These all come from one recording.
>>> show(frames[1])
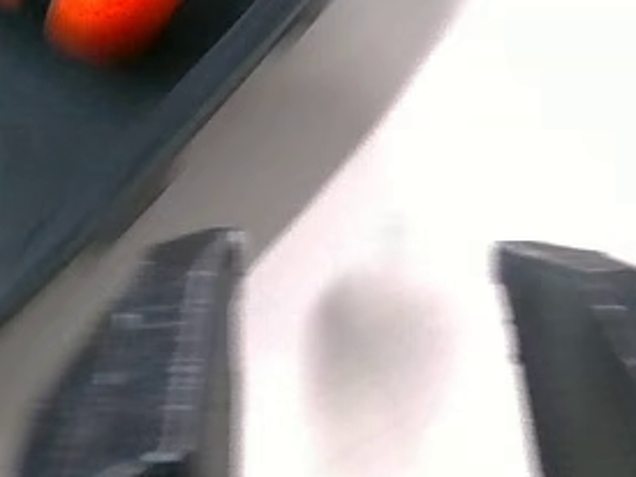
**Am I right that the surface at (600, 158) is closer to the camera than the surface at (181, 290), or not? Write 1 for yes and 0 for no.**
0

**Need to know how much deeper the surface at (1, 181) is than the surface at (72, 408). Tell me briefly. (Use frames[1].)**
Just about 51 mm.

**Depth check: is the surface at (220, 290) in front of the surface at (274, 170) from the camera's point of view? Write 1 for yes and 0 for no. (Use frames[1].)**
1

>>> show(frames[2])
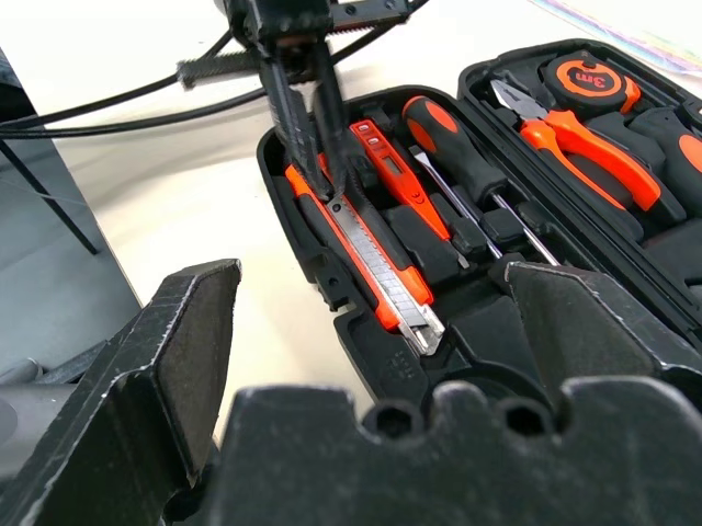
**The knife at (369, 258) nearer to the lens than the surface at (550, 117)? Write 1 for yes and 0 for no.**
1

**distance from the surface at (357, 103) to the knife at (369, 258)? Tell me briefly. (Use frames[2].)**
Around 110 mm, point to point.

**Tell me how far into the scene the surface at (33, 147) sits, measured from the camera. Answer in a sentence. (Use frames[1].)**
The camera is 122 mm from the surface at (33, 147).

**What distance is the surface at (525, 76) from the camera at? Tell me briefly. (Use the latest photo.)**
Close to 288 mm.

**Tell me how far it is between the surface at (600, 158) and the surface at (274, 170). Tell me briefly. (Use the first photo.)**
Estimated: 49 mm.

